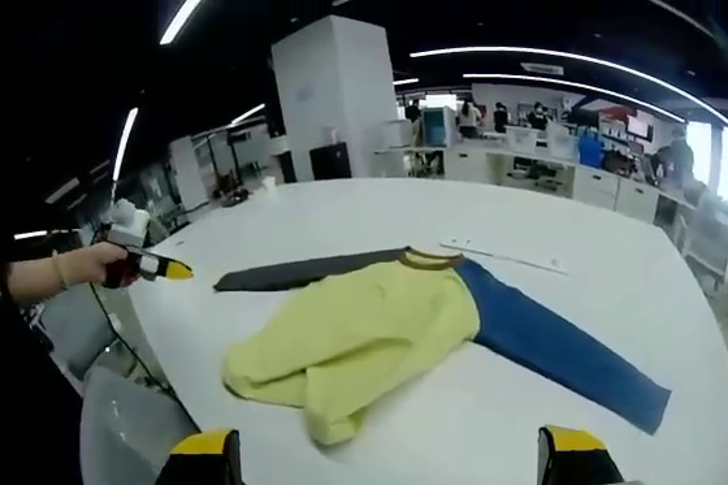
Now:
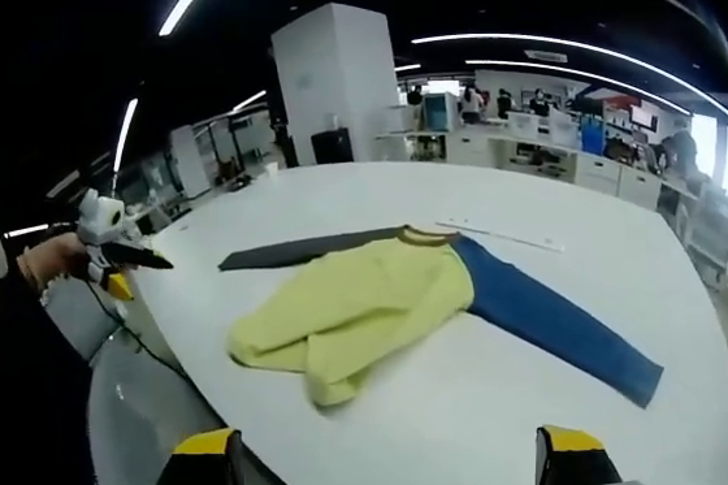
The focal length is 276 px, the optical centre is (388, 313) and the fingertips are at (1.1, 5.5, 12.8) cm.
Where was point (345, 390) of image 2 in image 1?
[346, 429]
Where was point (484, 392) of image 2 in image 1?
[491, 427]
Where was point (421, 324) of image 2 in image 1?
[426, 357]
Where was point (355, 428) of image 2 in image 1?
[356, 467]
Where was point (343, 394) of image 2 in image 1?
[344, 433]
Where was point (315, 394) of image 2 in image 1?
[314, 432]
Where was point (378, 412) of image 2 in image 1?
[381, 450]
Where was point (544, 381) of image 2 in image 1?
[551, 413]
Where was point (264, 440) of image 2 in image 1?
[262, 477]
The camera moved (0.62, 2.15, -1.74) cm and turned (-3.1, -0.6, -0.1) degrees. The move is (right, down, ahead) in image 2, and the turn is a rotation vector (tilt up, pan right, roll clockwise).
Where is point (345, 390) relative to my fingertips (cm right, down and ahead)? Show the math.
In image 1: (346, 429)
Lens distortion: too large to triangulate
Depth by eye ≈ 29.4 cm
Right of the camera ≈ -4.7 cm
Down from the camera ≈ 8.5 cm
Offset = (right, down, depth) − fingertips = (-4.7, 8.5, 29.4) − (1.1, 5.5, 12.8) = (-5.8, 3.0, 16.6) cm
Would the fingertips close on that exact spot? no
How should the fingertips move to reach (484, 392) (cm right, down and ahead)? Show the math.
In image 1: (491, 427)
Lens distortion: too large to triangulate
Depth by eye ≈ 28.6 cm
Right of the camera ≈ 10.7 cm
Down from the camera ≈ 8.8 cm
Offset = (right, down, depth) − fingertips = (10.7, 8.8, 28.6) − (1.1, 5.5, 12.8) = (9.6, 3.3, 15.8) cm
Would the fingertips close on that exact spot? no
